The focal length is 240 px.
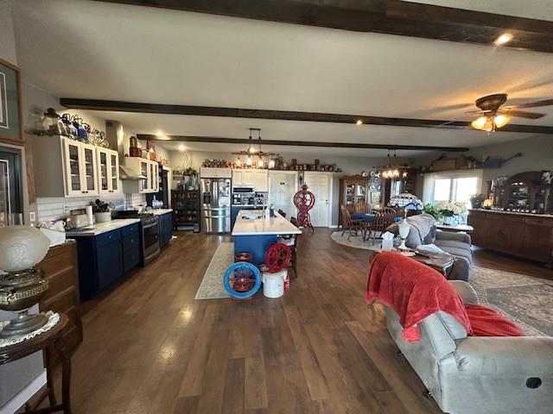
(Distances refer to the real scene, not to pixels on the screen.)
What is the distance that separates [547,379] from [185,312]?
2927 mm

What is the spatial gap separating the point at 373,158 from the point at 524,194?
421cm

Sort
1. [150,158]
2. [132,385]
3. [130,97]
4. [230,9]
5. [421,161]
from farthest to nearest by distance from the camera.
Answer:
1. [421,161]
2. [150,158]
3. [130,97]
4. [132,385]
5. [230,9]

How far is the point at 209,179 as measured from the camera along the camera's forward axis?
693cm

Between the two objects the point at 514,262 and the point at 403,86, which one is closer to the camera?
the point at 403,86

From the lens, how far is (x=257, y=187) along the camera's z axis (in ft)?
24.5

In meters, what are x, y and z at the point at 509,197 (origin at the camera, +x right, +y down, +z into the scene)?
(5.02, -0.21, 5.09)

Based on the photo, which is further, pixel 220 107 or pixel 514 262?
pixel 514 262

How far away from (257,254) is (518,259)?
533cm

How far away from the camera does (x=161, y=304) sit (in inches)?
114

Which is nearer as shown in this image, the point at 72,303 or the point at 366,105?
the point at 72,303

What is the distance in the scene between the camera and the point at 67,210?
10.7 feet

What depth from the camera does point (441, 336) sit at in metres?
1.42

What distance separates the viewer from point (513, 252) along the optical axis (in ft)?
15.4

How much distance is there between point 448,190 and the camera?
6.93 m

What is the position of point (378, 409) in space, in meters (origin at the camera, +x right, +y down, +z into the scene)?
(0.66, 1.32, 1.53)

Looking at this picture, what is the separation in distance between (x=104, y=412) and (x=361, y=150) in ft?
24.3

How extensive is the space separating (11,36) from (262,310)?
3.07 metres

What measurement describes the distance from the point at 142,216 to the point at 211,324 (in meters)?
2.72

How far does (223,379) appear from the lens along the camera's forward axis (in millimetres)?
1755

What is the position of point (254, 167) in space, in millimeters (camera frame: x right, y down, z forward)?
(-694, -1239, 7445)

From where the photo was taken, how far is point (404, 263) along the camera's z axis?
167 centimetres

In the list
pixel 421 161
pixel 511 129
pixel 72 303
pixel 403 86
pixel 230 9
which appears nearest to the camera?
pixel 230 9
